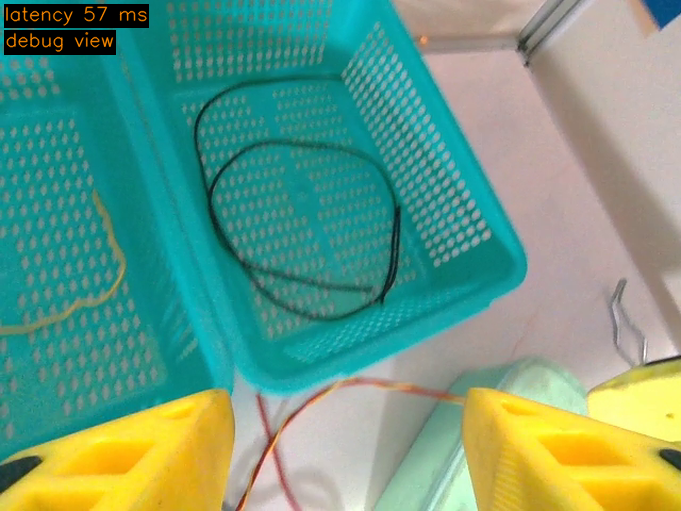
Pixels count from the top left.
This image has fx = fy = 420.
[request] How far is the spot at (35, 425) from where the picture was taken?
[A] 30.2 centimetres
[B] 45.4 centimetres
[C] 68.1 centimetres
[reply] A
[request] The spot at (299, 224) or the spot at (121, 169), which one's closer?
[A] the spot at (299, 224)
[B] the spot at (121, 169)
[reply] B
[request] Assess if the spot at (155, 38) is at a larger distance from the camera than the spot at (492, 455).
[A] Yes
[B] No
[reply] A
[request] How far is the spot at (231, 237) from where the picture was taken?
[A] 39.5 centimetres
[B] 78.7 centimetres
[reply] A
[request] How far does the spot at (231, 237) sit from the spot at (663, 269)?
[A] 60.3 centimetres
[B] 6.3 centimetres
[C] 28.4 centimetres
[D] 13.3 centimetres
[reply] A
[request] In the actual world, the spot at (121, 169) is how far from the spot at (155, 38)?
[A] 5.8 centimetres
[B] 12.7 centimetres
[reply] B
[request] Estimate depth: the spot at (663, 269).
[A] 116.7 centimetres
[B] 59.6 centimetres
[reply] B
